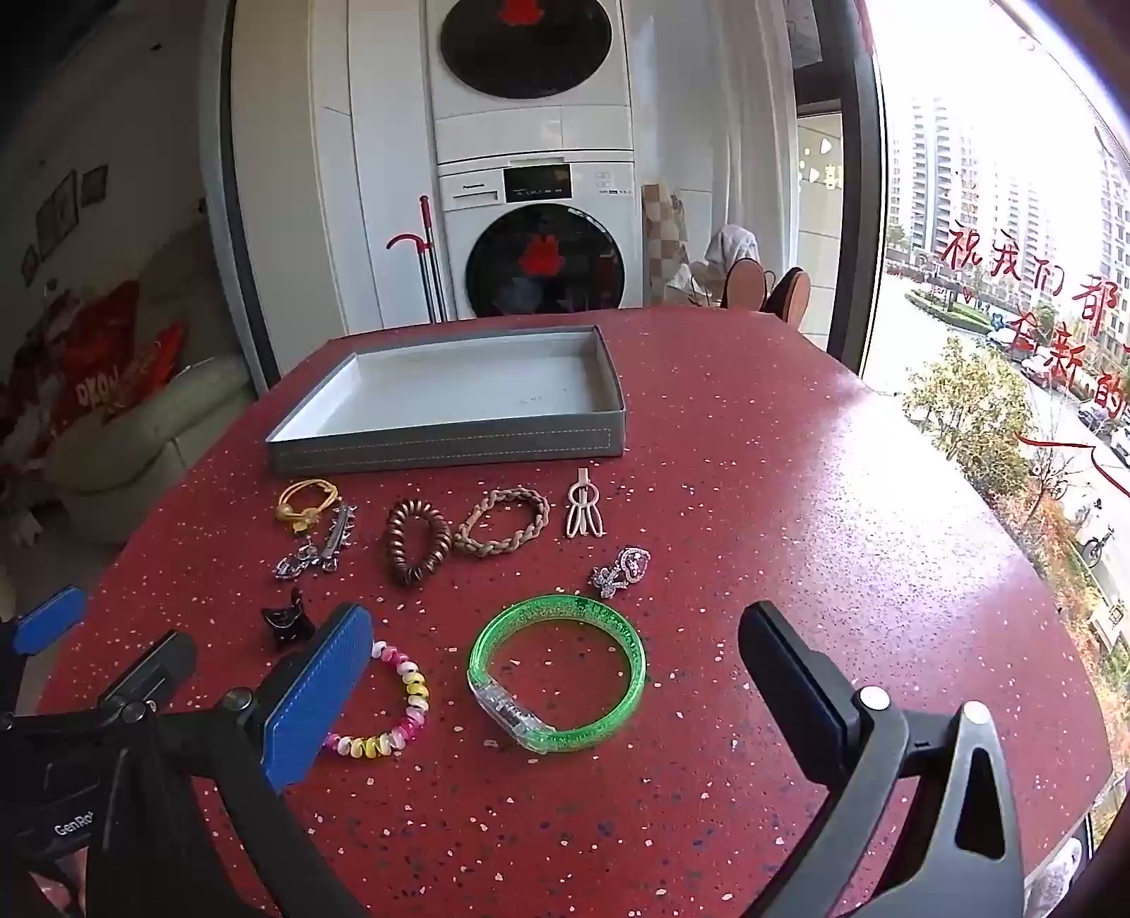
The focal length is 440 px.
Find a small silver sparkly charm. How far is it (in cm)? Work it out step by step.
Location: (622, 570)
Opposite edges: (595, 589), (648, 553)
Span in the image = √((648 − 595)² + (589 − 553)²) = 64 px
Physical span ≈ 3.3 cm
Distance = focal length × physical span ÷ span in the image = 440 × 3.3 ÷ 64 = 22.7 cm
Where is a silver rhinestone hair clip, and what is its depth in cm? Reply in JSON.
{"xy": [332, 544], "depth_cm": 24.2}
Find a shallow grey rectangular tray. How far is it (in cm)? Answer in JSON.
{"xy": [453, 442], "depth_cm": 30.4}
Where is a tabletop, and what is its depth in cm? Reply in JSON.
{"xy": [777, 460], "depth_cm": 29.7}
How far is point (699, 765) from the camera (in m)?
0.138
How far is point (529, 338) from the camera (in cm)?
46.5
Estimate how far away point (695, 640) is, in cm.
18.8
